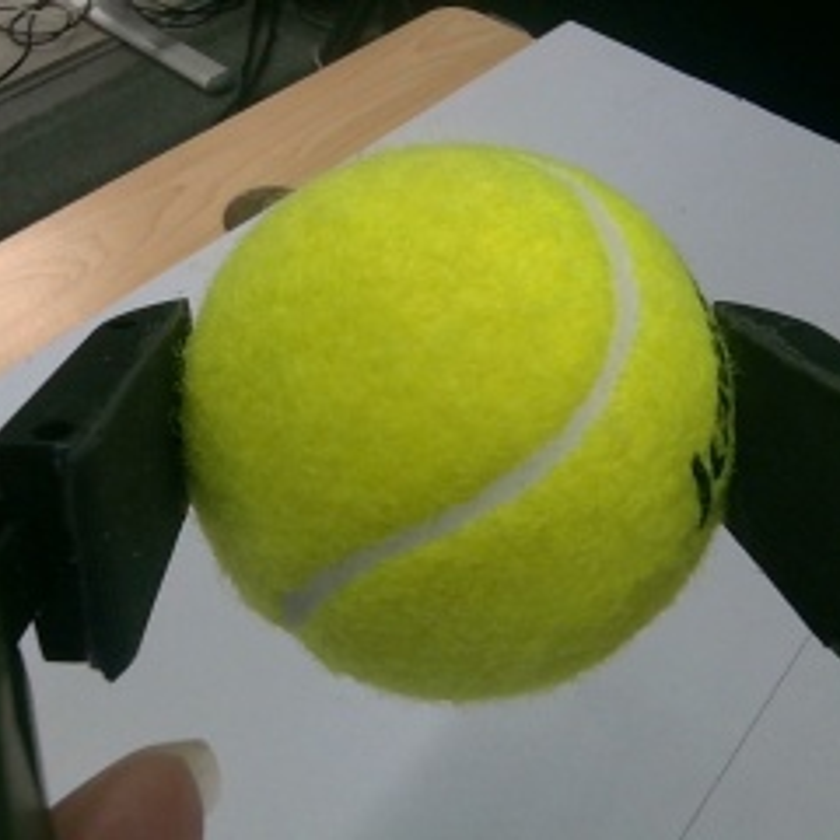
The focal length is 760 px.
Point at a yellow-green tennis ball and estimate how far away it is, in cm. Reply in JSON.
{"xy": [456, 421], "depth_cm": 7.9}
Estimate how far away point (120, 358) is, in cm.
9.2
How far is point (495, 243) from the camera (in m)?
0.084
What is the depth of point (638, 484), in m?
0.081
